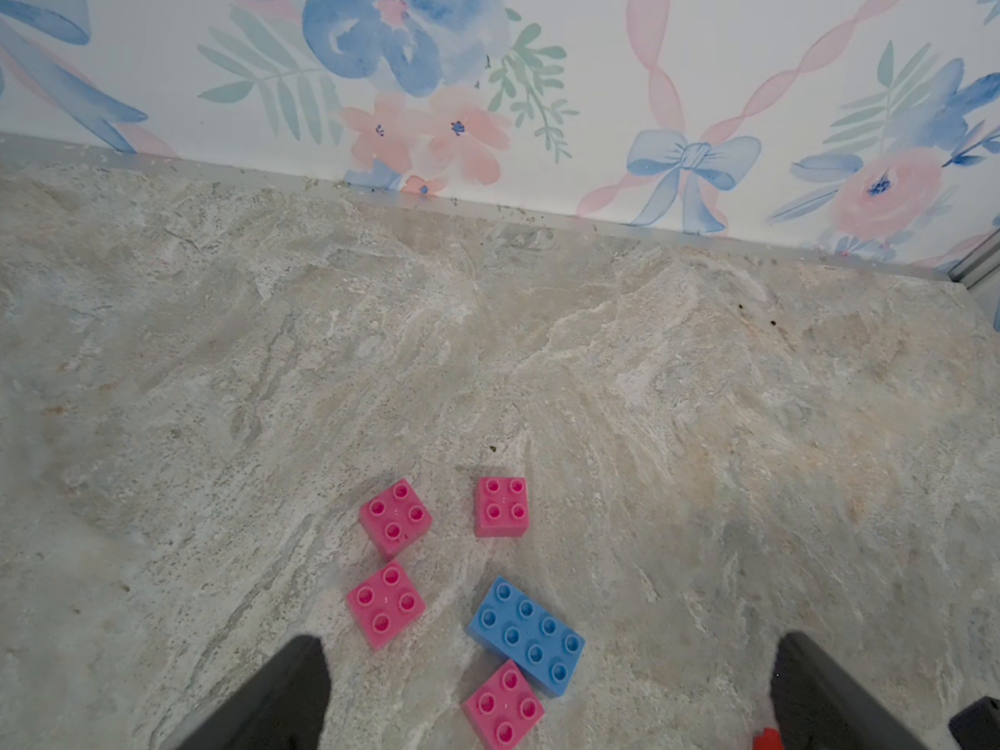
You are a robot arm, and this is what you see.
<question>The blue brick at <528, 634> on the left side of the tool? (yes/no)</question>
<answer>yes</answer>
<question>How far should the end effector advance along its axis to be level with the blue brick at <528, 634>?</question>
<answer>143 mm</answer>
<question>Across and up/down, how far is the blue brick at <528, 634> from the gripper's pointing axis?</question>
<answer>left: 14 mm, down: 187 mm</answer>
